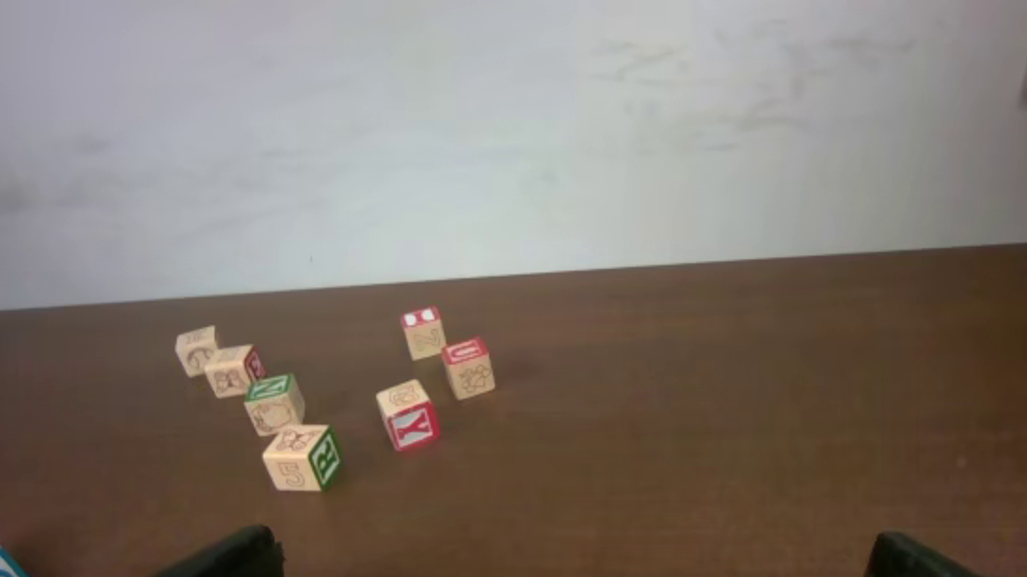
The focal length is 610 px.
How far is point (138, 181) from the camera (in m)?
0.626
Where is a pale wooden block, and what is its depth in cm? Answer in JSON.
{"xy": [271, 397], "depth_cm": 42.5}
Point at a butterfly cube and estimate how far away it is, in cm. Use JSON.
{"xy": [301, 457], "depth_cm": 36.1}
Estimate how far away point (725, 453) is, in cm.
36.7
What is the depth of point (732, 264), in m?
0.614
